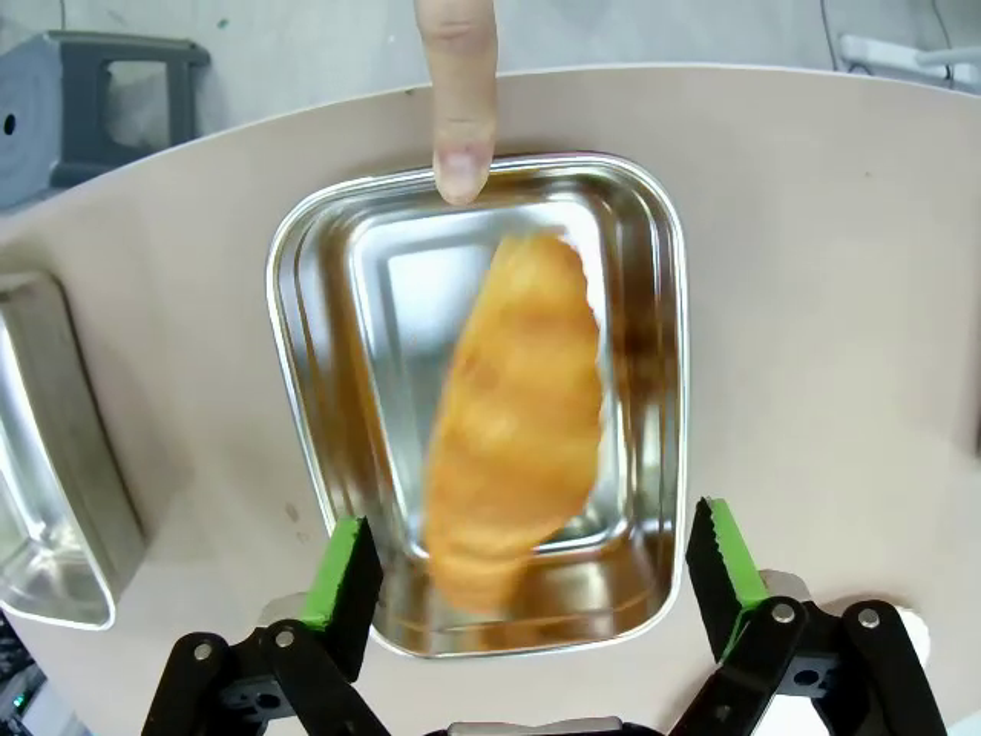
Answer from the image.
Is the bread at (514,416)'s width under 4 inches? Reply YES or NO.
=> YES.
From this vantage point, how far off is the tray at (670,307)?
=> Around 6.6 inches.
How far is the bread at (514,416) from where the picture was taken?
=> Around 6.6 inches.
